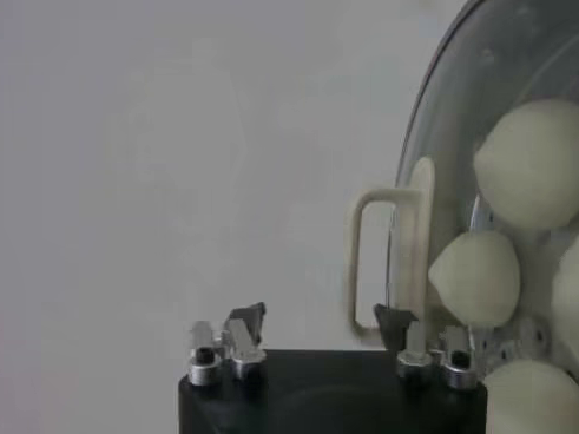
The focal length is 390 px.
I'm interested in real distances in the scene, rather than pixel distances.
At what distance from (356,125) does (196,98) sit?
8.92 inches

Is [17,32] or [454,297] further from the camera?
[17,32]

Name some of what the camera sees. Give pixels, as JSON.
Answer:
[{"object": "glass lid", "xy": [447, 130]}]

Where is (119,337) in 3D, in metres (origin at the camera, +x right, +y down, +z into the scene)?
(-0.241, 0.172, 0.559)

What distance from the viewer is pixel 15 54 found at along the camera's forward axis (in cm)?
54.7

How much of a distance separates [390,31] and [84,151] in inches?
18.10

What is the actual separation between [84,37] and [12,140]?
17.6 cm

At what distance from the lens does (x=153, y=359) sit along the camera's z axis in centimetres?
55.8

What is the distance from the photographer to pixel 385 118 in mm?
537

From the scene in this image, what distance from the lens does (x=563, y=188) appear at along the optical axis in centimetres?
21.3

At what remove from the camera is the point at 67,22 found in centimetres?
54.3

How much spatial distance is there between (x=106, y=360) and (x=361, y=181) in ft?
1.451

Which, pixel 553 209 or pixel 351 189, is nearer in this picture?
pixel 553 209

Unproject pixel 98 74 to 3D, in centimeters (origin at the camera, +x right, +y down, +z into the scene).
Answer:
(-26.4, -19.6, 54.7)

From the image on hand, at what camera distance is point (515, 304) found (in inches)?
10.31

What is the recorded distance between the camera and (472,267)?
0.271 m

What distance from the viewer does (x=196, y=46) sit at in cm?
54.1
